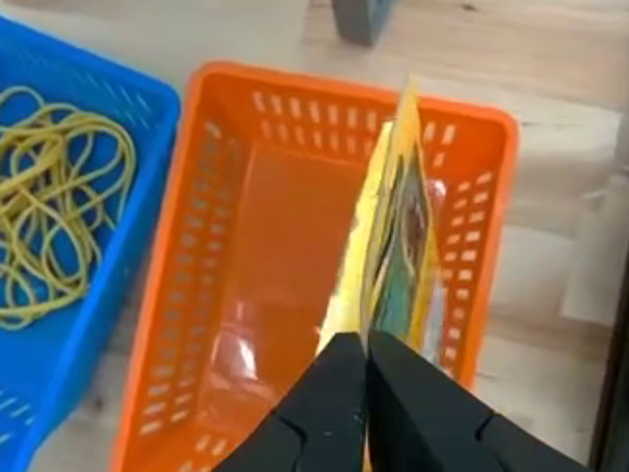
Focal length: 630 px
Less than 500 mm between the lens and the point at (353, 126)?

Yes.

Say the depth of the point at (546, 254). No need to be exact.

261 mm.

Give me the depth of the point at (109, 302). No need to be exact.

238 mm.

Guess how far the point at (604, 331) is from the lens. No need to be exact.

256 mm.

How far from the camera would you say the point at (571, 463) is? No need to be exact.

61 mm.

